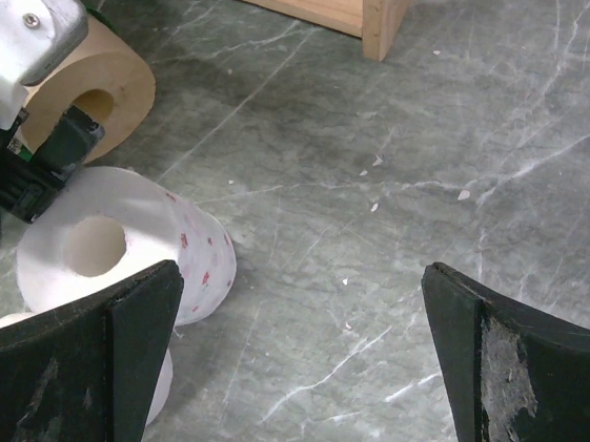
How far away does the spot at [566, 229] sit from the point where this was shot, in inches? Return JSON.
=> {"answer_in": 12.7}
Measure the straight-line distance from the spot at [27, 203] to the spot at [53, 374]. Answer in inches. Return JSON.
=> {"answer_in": 8.4}
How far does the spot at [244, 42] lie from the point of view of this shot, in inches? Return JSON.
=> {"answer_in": 15.6}
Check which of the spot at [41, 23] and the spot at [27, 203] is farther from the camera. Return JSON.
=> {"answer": "spot at [27, 203]"}
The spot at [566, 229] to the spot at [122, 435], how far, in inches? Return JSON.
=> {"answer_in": 13.5}
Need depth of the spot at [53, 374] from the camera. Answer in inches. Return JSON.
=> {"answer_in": 3.1}
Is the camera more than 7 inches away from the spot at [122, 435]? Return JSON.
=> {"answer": false}
